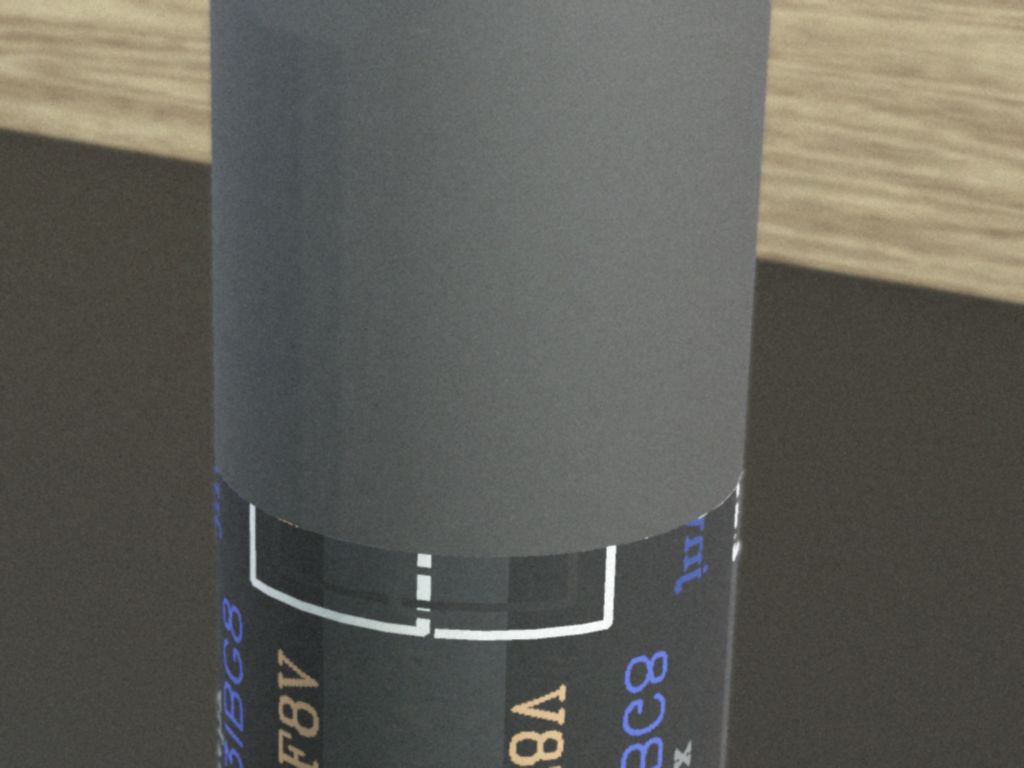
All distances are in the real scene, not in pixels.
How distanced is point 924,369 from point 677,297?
8.559 feet

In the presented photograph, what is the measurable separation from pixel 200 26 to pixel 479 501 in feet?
10.910

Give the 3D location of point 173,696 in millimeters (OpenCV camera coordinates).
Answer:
(-278, 257, 2151)

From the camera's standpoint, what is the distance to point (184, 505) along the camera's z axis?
8.306ft

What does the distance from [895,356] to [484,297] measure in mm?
2660

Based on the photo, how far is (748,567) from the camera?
2429 mm

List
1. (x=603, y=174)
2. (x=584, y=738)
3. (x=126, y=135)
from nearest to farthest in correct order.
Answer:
(x=603, y=174), (x=584, y=738), (x=126, y=135)

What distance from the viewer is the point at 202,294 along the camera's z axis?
123.95 inches

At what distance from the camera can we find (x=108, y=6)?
12.183 feet

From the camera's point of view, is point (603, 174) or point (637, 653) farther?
point (637, 653)

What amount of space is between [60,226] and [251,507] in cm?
304.3

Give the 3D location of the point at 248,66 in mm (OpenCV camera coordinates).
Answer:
(-39, -47, 389)

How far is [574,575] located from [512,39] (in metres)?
0.084

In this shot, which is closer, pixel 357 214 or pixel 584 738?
pixel 357 214

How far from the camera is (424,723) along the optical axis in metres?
0.406

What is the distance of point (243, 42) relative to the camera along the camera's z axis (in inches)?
15.32

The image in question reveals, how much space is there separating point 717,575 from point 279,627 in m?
0.071

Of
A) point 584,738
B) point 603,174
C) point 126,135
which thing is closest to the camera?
point 603,174

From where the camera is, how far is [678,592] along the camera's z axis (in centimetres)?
41.3

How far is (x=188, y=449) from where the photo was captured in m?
2.670

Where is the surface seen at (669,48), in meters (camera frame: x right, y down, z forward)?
(0.023, -0.048, 0.378)

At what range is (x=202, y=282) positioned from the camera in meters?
3.193

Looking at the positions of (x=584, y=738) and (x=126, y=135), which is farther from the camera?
(x=126, y=135)
